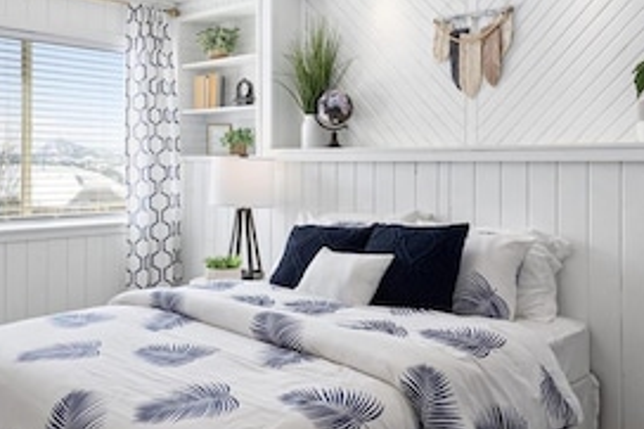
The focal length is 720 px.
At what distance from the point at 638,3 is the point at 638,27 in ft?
0.33

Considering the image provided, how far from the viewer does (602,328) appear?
3.07 meters

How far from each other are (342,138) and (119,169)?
158 cm

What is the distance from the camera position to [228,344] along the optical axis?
95.4 inches

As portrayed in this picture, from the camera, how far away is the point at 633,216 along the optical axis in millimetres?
2949

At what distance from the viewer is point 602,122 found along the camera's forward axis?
3225mm

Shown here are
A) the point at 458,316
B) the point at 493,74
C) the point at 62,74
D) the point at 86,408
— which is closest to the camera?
the point at 86,408

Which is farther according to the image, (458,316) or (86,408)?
(458,316)

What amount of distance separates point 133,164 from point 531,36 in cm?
256

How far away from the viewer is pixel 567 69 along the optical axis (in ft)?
10.9

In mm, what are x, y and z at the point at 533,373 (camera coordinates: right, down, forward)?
(702, 522, 2502)

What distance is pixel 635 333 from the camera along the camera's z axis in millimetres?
2981

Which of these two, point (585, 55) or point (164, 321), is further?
point (585, 55)

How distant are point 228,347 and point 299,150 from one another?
195 centimetres

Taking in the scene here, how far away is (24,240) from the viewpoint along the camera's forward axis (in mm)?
4140

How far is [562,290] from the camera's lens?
124 inches

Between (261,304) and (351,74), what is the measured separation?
1811 mm

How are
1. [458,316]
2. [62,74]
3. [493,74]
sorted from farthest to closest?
[62,74] → [493,74] → [458,316]

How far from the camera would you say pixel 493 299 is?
9.67 ft

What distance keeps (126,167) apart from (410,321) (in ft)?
8.47

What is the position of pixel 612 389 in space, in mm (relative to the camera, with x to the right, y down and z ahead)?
(1163, 697, 3045)

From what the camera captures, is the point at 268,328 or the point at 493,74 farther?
the point at 493,74

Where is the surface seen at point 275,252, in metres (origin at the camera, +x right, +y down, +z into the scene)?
(-0.29, 0.22, 4.34)
